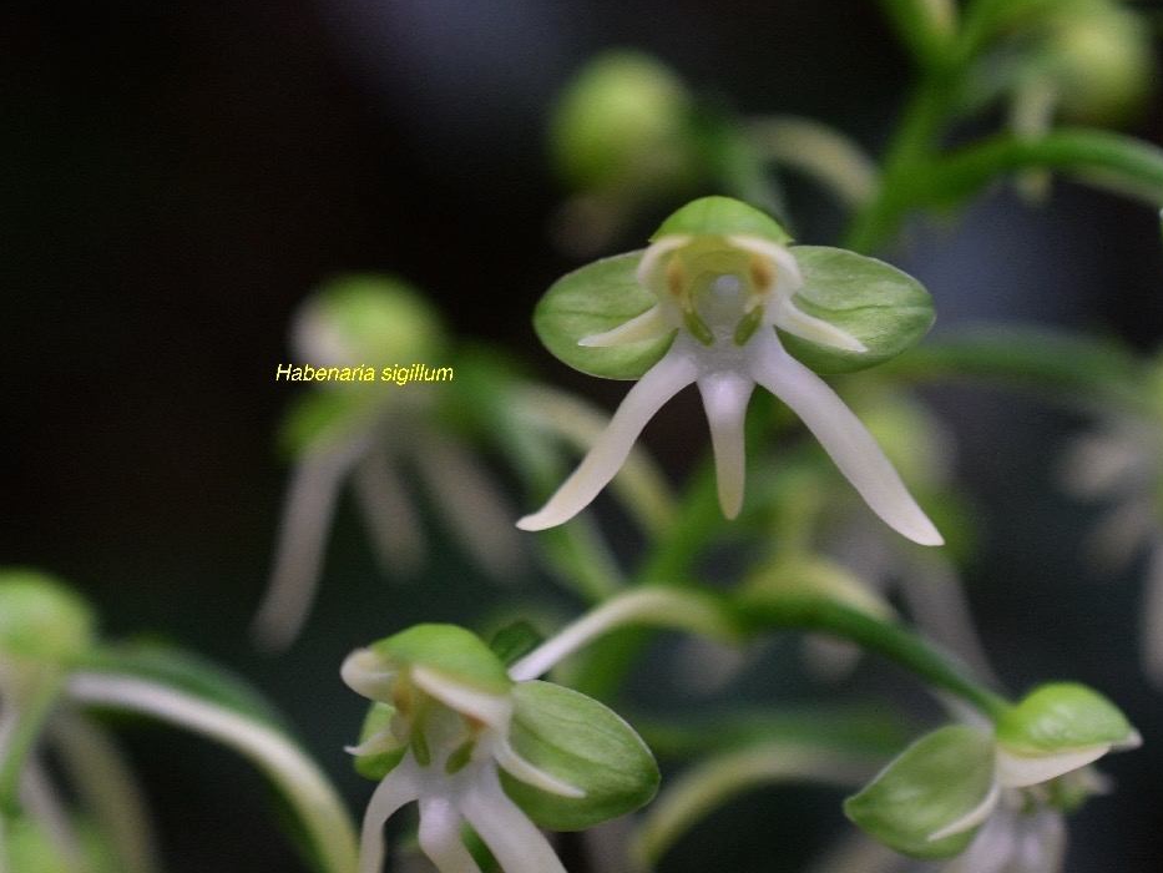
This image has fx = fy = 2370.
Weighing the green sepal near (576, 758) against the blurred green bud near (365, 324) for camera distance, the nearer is the green sepal.
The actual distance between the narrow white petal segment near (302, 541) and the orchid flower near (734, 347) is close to 36 mm.
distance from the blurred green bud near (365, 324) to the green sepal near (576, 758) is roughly 44 mm
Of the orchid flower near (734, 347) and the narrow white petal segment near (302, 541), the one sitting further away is the narrow white petal segment.
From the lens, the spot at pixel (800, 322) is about 90 mm away.
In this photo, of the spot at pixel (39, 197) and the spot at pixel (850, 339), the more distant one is the spot at pixel (39, 197).
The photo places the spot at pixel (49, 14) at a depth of 164 mm.
